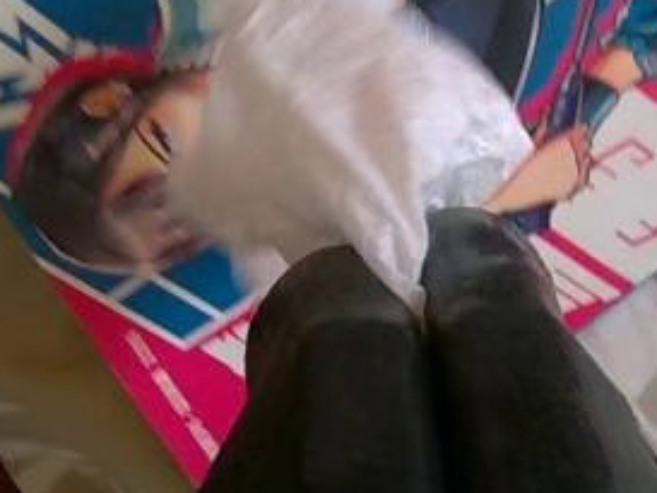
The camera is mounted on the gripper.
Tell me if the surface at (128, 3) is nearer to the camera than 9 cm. no
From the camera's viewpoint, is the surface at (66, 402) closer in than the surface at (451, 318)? no
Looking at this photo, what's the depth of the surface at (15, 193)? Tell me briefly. Depth: 21.8 cm.
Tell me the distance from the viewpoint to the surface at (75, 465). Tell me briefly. About 25.0 cm.
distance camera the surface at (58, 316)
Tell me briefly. Depth: 23.7 cm.
